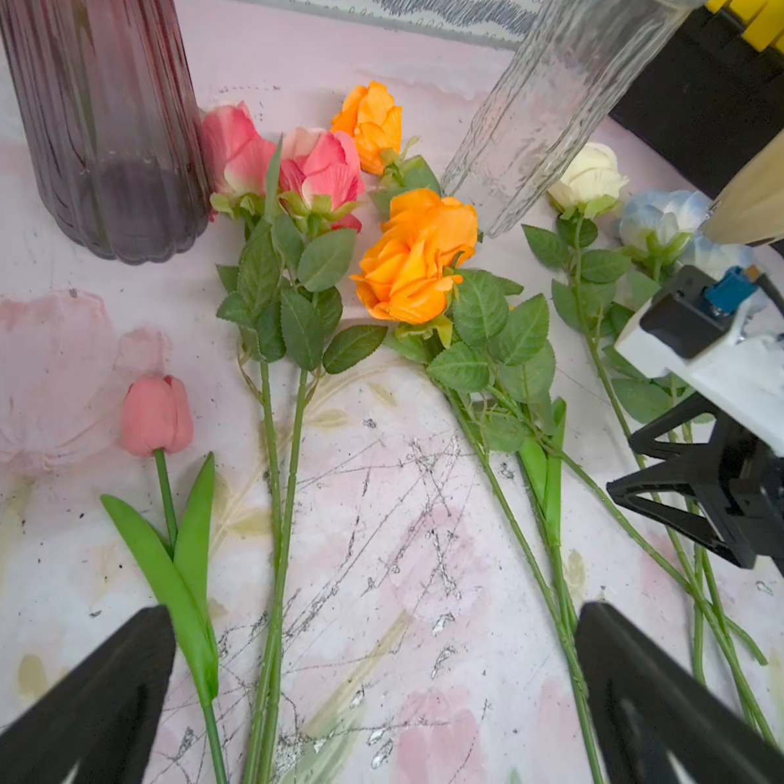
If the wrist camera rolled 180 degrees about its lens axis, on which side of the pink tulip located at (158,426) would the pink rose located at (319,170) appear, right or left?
left

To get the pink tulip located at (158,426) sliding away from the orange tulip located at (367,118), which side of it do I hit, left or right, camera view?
right

